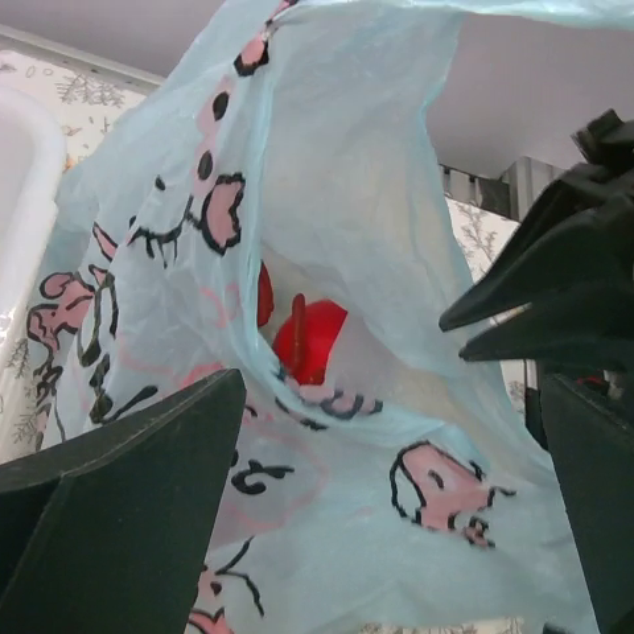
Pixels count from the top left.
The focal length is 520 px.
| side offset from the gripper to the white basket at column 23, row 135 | left: 8 inches |
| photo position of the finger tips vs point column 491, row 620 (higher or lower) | higher |
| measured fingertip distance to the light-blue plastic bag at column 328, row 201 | 6 inches |
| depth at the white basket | 11 inches |
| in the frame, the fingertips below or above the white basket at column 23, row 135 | below |
